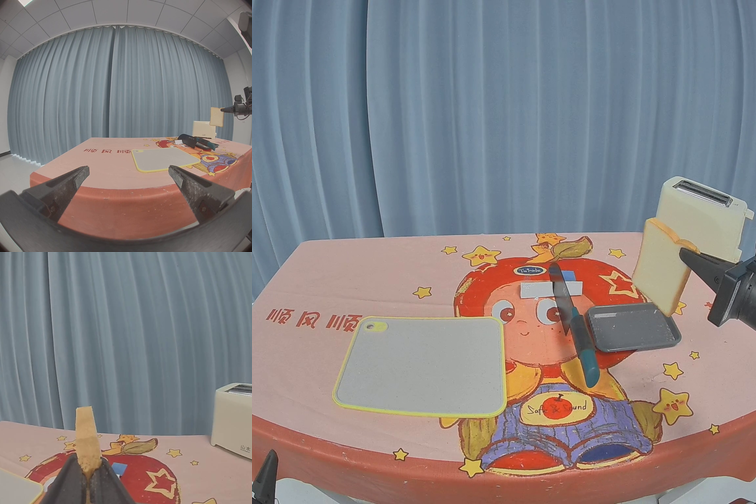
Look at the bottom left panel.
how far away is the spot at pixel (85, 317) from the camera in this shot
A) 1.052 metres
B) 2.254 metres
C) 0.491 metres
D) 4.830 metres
A
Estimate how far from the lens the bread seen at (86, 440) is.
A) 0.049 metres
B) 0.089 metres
B
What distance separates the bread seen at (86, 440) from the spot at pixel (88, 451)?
0.008 metres
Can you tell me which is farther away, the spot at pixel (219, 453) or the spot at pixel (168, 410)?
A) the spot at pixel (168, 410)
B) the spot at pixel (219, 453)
A
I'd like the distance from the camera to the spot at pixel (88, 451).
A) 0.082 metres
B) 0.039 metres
A
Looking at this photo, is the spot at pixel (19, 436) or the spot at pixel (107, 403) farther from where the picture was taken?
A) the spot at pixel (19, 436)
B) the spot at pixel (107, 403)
B
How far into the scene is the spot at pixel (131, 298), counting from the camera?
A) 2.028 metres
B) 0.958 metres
B
